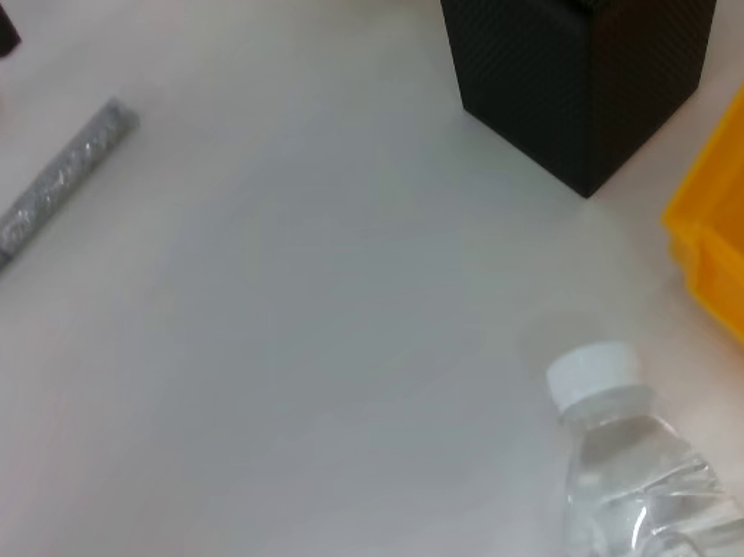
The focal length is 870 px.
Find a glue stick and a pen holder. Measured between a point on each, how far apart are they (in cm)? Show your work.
Glue stick: pixel (65, 179), depth ~ 37.2 cm
Pen holder: pixel (582, 45), depth ~ 26.3 cm
Gap across the image ~ 20.6 cm
Depth gap = 37.2 - 26.3 = 10.9 cm
Total distance = sqrt(gap across the image**2 + depth gap**2) = sqrt(20.6**2 + 10.9**2) = 23.3 cm
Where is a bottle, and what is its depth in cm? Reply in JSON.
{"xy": [646, 518], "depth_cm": 29.9}
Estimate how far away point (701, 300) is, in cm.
29.5
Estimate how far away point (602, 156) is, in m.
0.33
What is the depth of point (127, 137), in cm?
38.9
